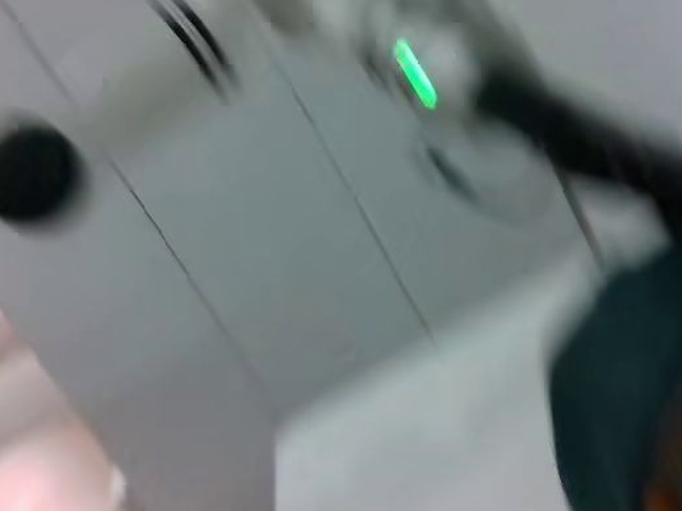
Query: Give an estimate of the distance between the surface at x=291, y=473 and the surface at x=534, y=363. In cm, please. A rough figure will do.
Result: 27 cm
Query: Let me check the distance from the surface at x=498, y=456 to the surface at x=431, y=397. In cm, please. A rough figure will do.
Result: 15 cm
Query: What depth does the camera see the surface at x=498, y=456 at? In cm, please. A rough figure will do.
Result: 68 cm
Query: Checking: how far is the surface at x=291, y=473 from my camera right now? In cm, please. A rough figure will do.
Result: 83 cm
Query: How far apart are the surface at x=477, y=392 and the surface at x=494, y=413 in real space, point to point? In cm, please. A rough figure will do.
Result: 4 cm
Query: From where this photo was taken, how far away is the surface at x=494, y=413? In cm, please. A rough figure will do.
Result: 74 cm
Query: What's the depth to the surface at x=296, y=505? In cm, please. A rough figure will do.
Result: 77 cm
